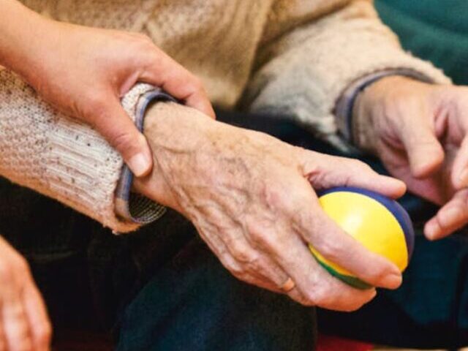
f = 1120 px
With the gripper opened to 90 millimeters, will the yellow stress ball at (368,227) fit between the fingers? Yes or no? yes
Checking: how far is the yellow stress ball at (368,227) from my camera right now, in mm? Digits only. 637
